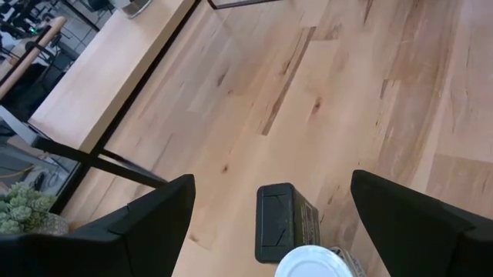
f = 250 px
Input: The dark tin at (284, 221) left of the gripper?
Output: No
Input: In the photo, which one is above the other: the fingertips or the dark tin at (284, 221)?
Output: The fingertips
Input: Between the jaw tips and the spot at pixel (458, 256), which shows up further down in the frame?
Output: The spot at pixel (458, 256)
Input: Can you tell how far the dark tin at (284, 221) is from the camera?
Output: 0.180 m
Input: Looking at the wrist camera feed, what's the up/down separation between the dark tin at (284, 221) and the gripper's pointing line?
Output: Down by 0.061 m
